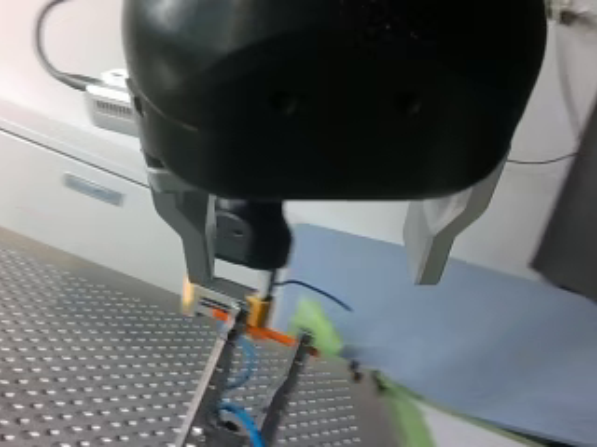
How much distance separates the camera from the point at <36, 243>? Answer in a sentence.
I'd say 25.5 in.
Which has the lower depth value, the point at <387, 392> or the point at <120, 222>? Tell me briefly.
The point at <387, 392>.
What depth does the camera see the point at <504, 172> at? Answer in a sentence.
It's 52.5 in away.
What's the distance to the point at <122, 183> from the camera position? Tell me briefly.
43.7 in from the camera.
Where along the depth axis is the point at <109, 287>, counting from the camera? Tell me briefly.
Depth: 23.8 in.
